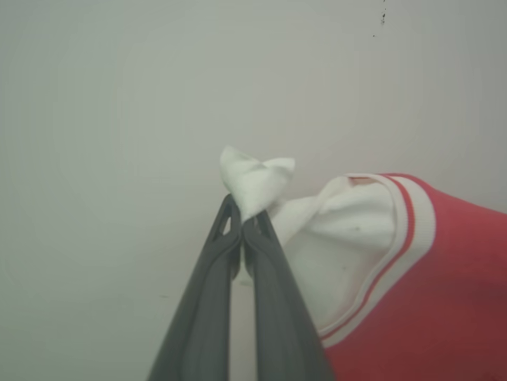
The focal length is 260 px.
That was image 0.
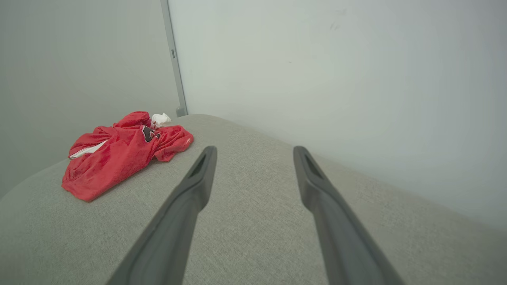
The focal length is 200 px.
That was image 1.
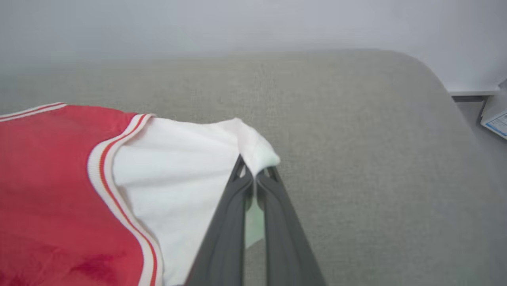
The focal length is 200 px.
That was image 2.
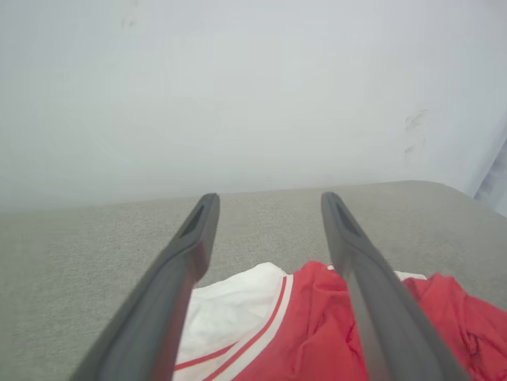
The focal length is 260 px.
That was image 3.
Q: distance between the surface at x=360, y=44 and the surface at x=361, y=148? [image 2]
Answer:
about 38 centimeters
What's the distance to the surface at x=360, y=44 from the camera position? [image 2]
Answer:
about 48 centimeters
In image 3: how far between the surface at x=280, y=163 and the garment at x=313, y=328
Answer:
about 47 centimeters
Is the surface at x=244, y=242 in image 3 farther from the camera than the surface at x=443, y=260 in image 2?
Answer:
yes
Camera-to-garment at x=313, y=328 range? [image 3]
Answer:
about 22 centimeters
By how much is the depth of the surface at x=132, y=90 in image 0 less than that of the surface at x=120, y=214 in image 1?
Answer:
6 centimeters
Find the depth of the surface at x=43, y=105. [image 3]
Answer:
about 46 centimeters
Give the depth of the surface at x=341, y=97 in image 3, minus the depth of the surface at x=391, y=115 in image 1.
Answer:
17 centimeters
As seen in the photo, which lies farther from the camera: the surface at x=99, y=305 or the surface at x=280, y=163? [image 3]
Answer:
the surface at x=280, y=163
